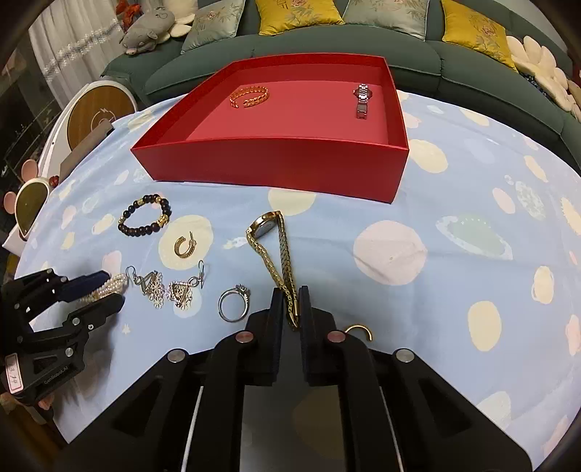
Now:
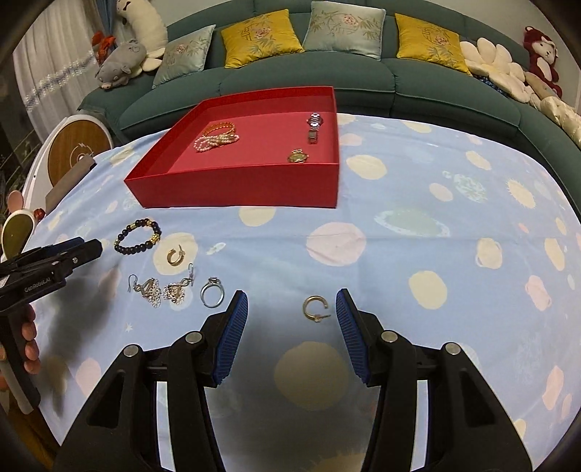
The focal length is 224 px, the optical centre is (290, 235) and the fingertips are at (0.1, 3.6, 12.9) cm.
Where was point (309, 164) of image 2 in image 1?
[361, 143]
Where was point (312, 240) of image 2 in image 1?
[360, 246]
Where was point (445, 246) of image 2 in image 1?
[505, 271]
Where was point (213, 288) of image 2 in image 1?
[235, 297]
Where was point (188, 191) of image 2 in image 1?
[208, 164]
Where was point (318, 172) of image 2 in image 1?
[372, 154]
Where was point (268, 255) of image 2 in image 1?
[303, 260]
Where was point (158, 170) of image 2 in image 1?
[175, 137]
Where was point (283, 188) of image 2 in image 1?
[329, 172]
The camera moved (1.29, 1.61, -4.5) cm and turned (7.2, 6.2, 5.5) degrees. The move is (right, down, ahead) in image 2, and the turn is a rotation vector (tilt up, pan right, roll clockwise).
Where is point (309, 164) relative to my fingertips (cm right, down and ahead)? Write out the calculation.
In image 1: (361, 143)
Lens distortion: too large to triangulate
Depth by eye ≈ 16.7 cm
Right of the camera ≈ 1.5 cm
Down from the camera ≈ -5.5 cm
Offset = (right, down, depth) − fingertips = (1.5, -5.5, 16.7) − (0.1, 3.6, 12.9) = (1.4, -9.1, 3.8) cm
Between the fingers? no
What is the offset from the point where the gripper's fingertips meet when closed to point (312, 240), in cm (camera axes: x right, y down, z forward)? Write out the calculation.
In image 1: (360, 246)
Lens distortion: small
Corrected for the turn = (360, 246) rotated by (-7.2, -6.2, -5.5) degrees = (337, 268)
Parallax in y = 268 − 240 = 28 px
Pixels from centre = 268 − 235 = 33 px
Depth = (focal length × move down − pixels from centre × move ahead) / parallax = (224 × 1.61 − 33 × (-4.5)) / 28 = (360.64 − (-148.5)) / 28 = 509.14 / 28 = 18.2 cm
Right of the camera = (x − centre x) × depth / focal length = (312 − 290) × 18.2 / 224 = 1.8 cm
Down from the camera = (y − centre y) × depth / focal length = (240 − 235) × 18.2 / 224 = 0.4 cm
Offset = (right, down, depth) − fingertips = (1.8, 0.4, 18.2) − (0.1, 3.6, 12.9) = (1.7, -3.2, 5.3) cm
Between the fingers? no
